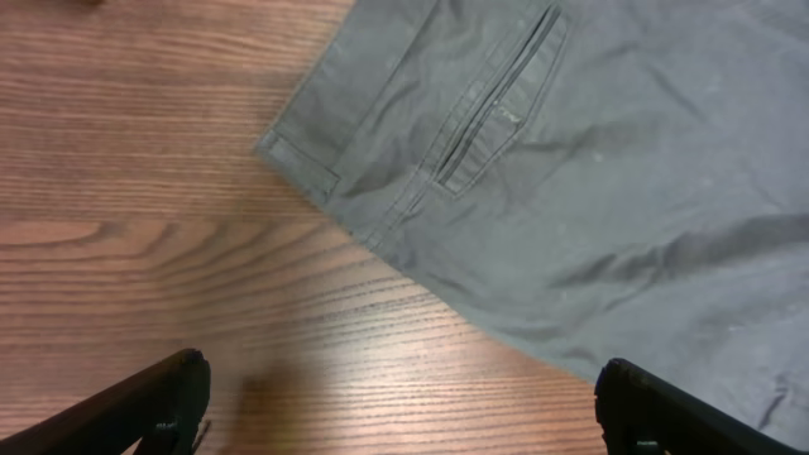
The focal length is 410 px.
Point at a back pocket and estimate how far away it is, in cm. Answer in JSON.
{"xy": [507, 105], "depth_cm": 26.3}
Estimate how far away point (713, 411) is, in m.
0.068
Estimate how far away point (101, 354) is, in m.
0.269
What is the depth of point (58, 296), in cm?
25.8
